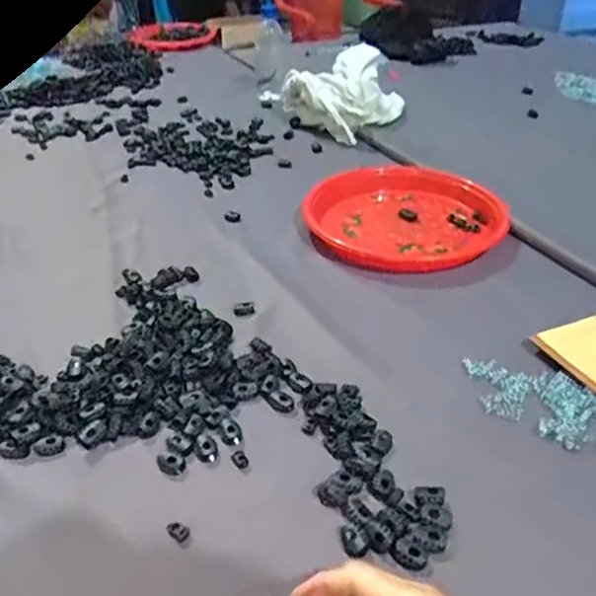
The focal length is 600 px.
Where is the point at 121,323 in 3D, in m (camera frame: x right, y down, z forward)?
(-0.182, 0.026, 0.620)

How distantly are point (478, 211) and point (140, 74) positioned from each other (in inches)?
38.16

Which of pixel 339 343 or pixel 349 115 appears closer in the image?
pixel 339 343

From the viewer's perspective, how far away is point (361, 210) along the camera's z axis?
0.82m

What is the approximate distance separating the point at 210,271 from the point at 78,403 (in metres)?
0.24

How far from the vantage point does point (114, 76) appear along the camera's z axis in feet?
4.62

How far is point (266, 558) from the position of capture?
41.0cm

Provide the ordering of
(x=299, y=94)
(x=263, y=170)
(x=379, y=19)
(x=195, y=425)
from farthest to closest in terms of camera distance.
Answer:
(x=379, y=19) → (x=299, y=94) → (x=263, y=170) → (x=195, y=425)

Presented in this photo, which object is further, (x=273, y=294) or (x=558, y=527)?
(x=273, y=294)

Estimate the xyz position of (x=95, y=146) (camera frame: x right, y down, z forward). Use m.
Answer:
(-0.359, -0.268, 1.062)

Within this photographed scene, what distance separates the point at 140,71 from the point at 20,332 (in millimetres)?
1018

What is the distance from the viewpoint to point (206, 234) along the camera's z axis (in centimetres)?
79.3

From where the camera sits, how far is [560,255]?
0.71 metres

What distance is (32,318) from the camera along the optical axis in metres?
0.64

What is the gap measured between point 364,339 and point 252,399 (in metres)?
0.13

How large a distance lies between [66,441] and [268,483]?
16.9 cm

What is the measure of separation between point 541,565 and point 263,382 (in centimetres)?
28.6

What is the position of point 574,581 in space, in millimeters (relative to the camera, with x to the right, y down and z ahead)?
(233, 239, 505)

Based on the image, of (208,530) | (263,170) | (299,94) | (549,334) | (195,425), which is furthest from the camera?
(299,94)

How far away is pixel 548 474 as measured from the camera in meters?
0.50

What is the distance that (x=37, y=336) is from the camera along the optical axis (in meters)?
0.61

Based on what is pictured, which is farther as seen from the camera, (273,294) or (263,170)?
(263,170)

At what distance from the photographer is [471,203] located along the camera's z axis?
31.98 inches
